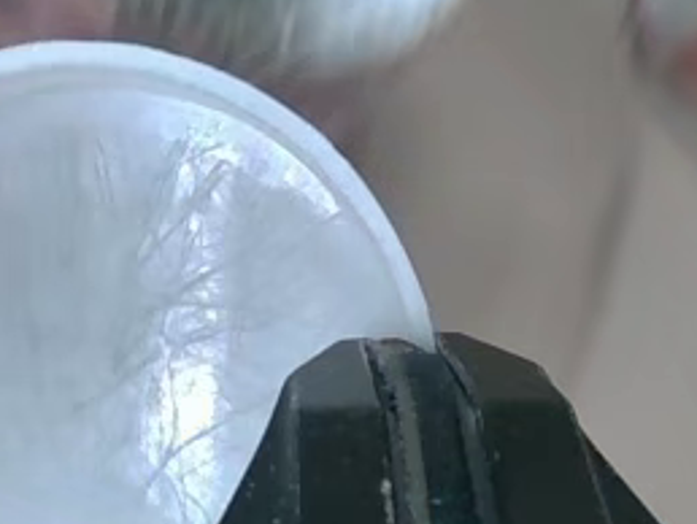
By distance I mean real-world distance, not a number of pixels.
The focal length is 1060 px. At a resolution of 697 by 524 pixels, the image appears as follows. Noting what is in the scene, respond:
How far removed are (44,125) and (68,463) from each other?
1.39 inches

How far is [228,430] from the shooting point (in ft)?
0.36

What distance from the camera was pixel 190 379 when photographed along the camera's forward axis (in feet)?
0.37

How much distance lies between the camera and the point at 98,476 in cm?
11.0

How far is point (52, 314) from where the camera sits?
112 millimetres

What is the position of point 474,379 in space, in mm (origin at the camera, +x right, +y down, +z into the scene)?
(9, 9, 80)

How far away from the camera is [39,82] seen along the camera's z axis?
104 millimetres

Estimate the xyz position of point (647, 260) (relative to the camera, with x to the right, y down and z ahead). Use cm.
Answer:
(8.2, 0.0, 29.3)

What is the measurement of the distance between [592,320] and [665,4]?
0.317ft

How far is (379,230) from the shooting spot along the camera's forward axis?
0.11 metres

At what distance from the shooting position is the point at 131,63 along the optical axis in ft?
0.34

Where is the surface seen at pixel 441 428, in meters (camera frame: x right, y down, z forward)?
(0.006, 0.012, 0.074)

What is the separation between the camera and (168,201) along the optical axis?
11.1cm

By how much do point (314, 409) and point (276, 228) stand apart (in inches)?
1.54

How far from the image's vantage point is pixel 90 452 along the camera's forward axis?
111 mm
